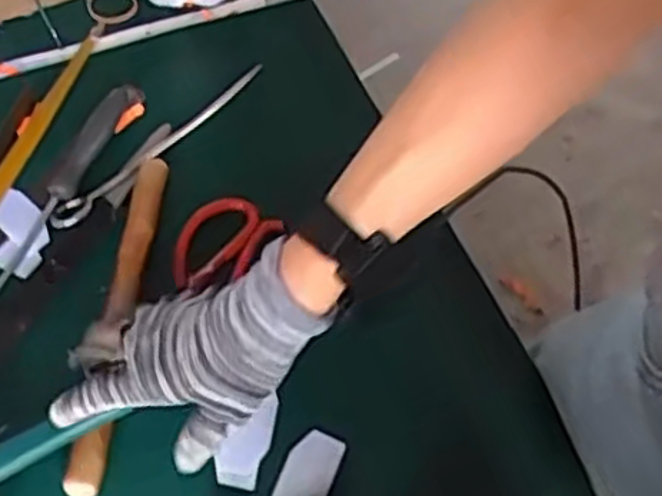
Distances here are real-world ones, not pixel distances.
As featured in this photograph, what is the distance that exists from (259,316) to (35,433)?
179mm

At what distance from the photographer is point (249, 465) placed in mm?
568

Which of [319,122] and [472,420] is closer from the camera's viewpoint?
[472,420]

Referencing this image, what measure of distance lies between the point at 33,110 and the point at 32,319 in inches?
7.25

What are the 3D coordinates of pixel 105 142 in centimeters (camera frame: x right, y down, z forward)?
(-17.9, -8.3, 67.4)

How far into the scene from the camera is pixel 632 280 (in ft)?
4.774

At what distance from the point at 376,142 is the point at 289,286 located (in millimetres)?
89

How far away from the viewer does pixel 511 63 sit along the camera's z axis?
17.37 inches

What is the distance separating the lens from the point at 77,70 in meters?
0.714

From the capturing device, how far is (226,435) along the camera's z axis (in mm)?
503

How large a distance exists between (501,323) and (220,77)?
30.2 cm

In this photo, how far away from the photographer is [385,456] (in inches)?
23.01

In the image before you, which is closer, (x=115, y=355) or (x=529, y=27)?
(x=529, y=27)

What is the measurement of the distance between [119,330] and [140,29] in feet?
1.109

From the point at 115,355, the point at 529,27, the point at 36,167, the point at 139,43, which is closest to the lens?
the point at 529,27

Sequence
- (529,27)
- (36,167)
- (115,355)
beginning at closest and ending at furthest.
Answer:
(529,27), (115,355), (36,167)

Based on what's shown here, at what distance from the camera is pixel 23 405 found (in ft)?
1.895

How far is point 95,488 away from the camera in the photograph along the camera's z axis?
0.544 m

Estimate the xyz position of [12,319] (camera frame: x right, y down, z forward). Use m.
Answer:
(-0.221, 0.050, 0.597)

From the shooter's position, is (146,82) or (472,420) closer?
(472,420)

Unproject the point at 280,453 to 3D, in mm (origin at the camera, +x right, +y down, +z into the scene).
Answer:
(-34, 130, 584)

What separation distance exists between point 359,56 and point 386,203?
152.1 cm

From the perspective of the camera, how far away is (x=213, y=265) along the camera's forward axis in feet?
2.065
